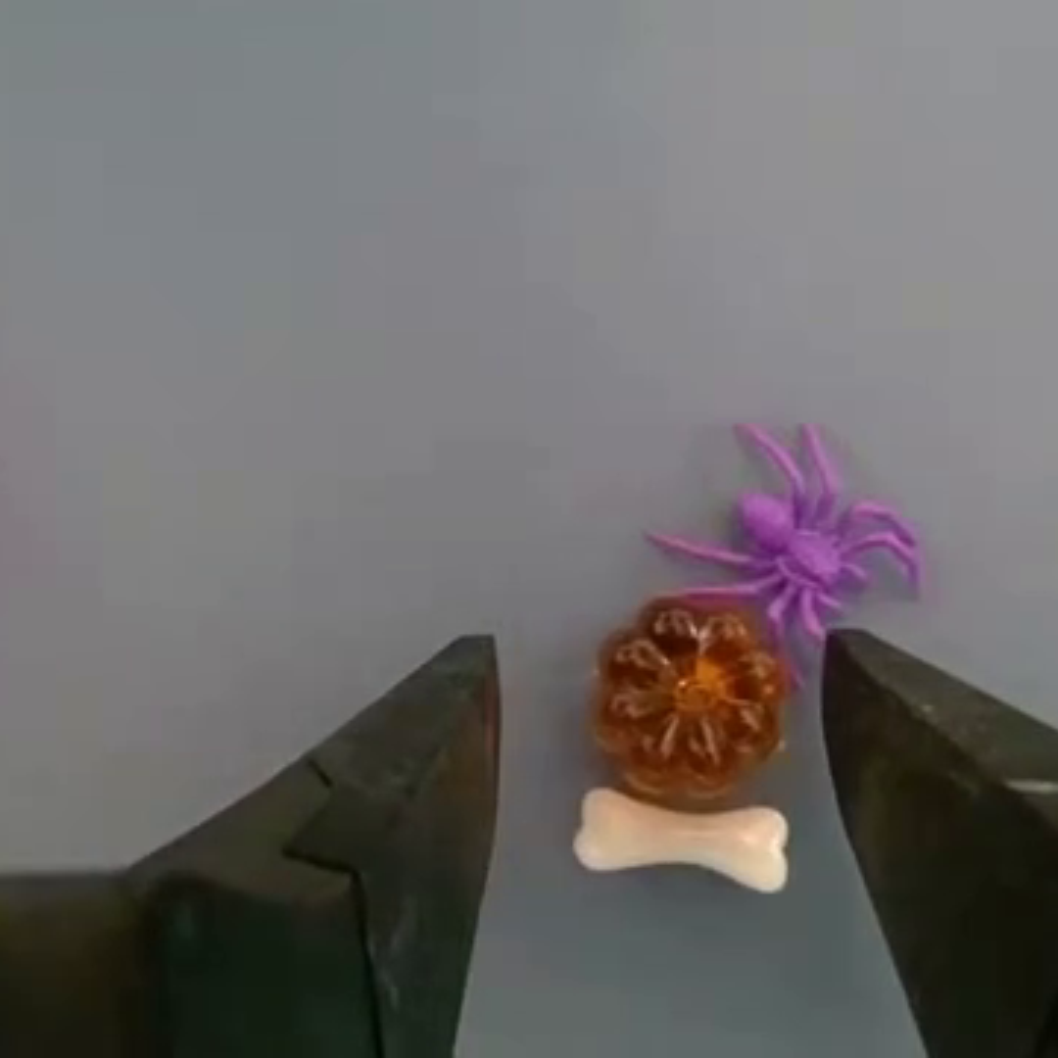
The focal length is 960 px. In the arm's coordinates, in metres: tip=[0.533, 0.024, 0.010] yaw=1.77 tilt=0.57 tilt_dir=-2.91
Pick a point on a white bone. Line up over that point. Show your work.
White bone: pixel (636, 836)
Spot straight below the gripper: (662, 687)
Error right in the picture: about -0.003 m
Error up in the picture: about -0.016 m
Picture right, in the arm's axes = (cos(yaw), sin(yaw)) = (cos(1.77), sin(1.77)) = (-0.198, 0.980)
Picture up, in the arm's axes = (-sin(yaw), cos(yaw)) = (-0.980, -0.198)
Move = error right * picture right + error up * picture up = -0.003 * (-0.198, 0.980) + (-0.016) * (-0.980, -0.198) = (0.016, 0.000) m
Goal = tip + move = (0.533, 0.024) + (0.016, 0.000) = (0.549, 0.024) m
Distance to move = sqrt(0.016^2 + 0.000^2) = 0.016 m
Lined up to begin with (within 0.02 m)? 0.016 < 0.02, so yes
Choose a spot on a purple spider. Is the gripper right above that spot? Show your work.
Purple spider: pixel (803, 533)
Spot straight below the gripper: (662, 687)
Error right in the picture: about 0.018 m
Error up in the picture: about 0.020 m
Picture right, in the arm's axes = (cos(yaw), sin(yaw)) = (cos(1.77), sin(1.77)) = (-0.198, 0.980)
Picture up, in the arm's axes = (-sin(yaw), cos(yaw)) = (-0.980, -0.198)
Move = error right * picture right + error up * picture up = 0.018 * (-0.198, 0.980) + 0.020 * (-0.980, -0.198) = (-0.023, 0.014) m
Goal = tip + move = (0.533, 0.024) + (-0.023, 0.014) = (0.510, 0.038) m
Distance to move = sqrt((-0.023)^2 + 0.014^2) = 0.027 m
Lined up (within 0.02 m)? 0.027 >= 0.02, so no
